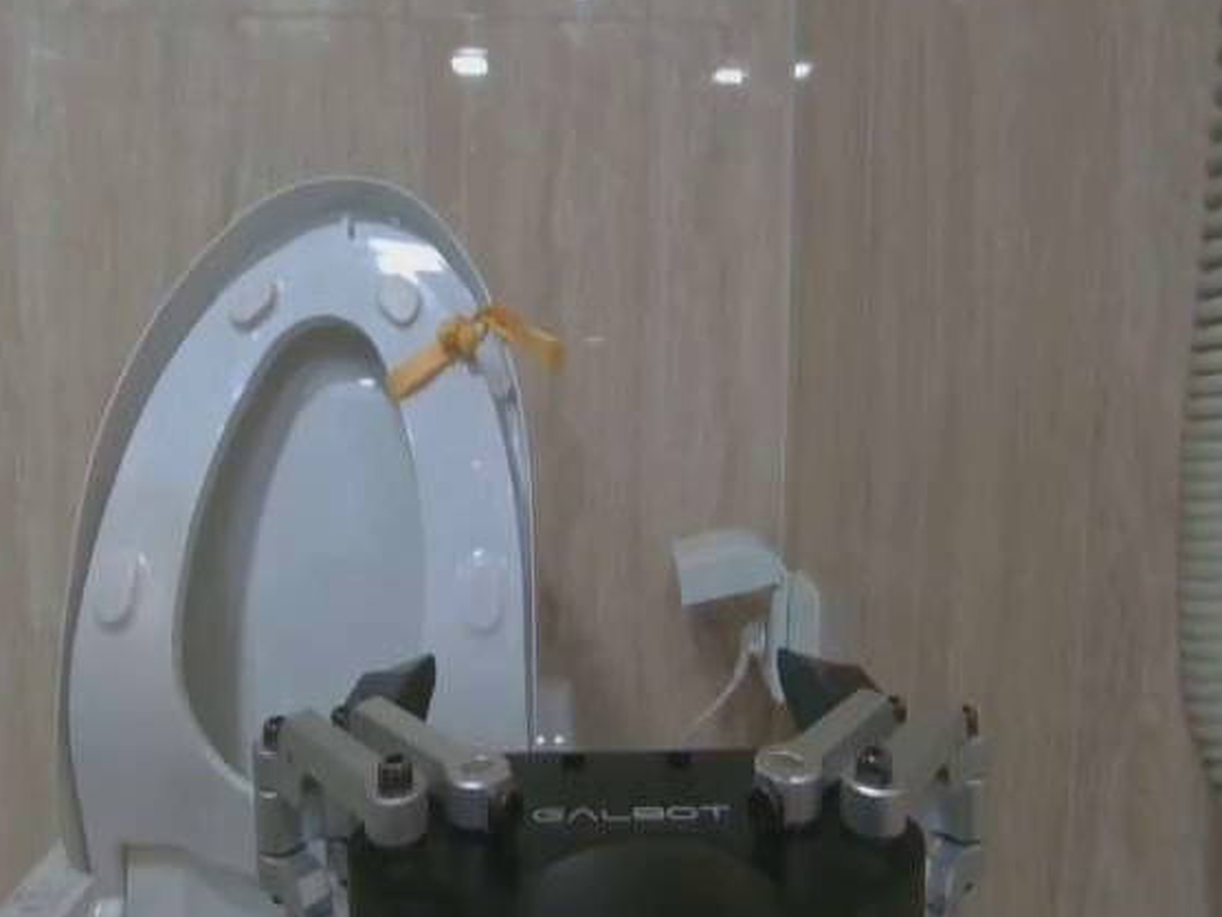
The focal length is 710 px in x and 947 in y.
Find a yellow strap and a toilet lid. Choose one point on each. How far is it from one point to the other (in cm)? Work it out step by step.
Yellow strap: at (460, 335), depth ≈ 60.2 cm
Toilet lid: at (295, 533), depth ≈ 64.0 cm
Difference in the image plane ≈ 20.3 cm
Depth difference = 64.0 - 60.2 = 3.8 cm
Straight-line distance = sqrt(difference in the image plane^2 + depth difference^2) = sqrt(20.3^2 + 3.8^2) = 20.7 cm
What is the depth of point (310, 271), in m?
0.64
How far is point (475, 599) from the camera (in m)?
0.56
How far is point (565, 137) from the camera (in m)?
0.91
